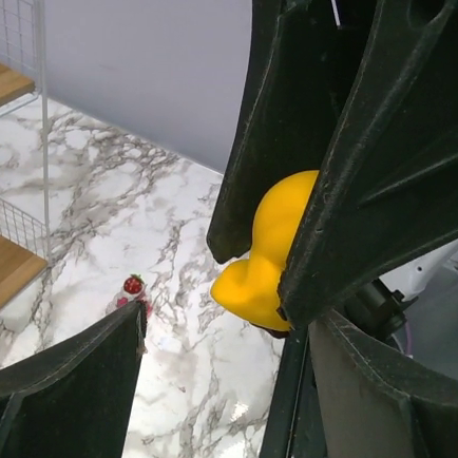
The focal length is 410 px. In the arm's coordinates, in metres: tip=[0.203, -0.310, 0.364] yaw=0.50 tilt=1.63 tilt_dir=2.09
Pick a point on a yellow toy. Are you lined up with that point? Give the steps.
Yellow toy: at (246, 287)
Where the gripper would land, going straight down: (225, 310)
Gap right in the picture ≈ 0.000 m
Gap up in the picture ≈ -0.009 m, ignoring height (the point only appears above the landing spot because of the viewpoint)
Picture right, in the arm's axes = (cos(yaw), sin(yaw)) = (cos(0.50), sin(0.50)) = (0.878, 0.479)
Picture up, in the arm's axes = (-sin(yaw), cos(yaw)) = (-0.479, 0.878)
Move = gap right · picture right + gap up · picture up = 0.000 · (0.878, 0.479) + (-0.009) · (-0.479, 0.878) = (0.004, -0.008) m
Goal = tip + move = (0.203, -0.310) + (0.004, -0.008) = (0.207, -0.318) m
Distance to move = √(0.004² + (-0.008)²) = 0.009 m
Lined up (within 0.02 m)? 0.009 < 0.02, so yes
